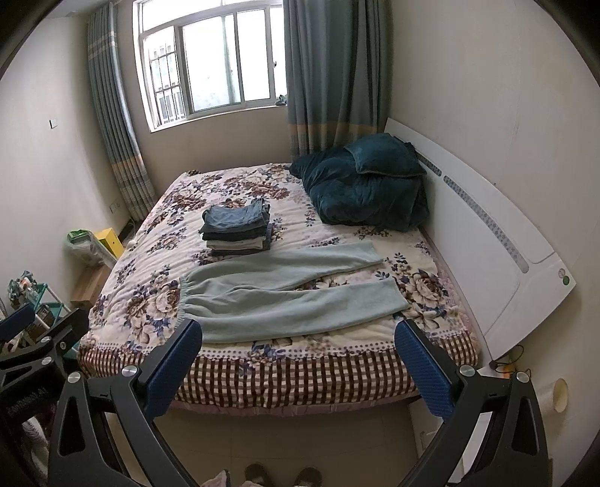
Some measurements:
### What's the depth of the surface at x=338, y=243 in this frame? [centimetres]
112

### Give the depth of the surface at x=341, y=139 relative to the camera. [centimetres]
185

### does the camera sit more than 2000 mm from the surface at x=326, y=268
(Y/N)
N

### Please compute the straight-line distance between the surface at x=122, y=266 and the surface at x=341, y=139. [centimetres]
196

